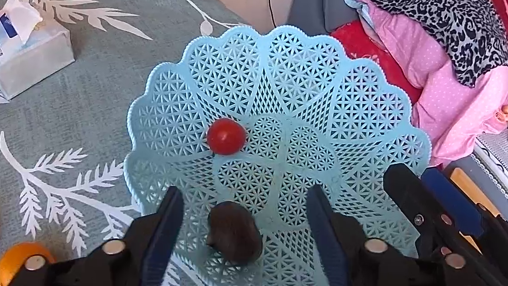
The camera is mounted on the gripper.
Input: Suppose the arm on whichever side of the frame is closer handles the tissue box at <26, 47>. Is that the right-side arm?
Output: No
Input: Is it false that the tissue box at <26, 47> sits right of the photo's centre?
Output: Yes
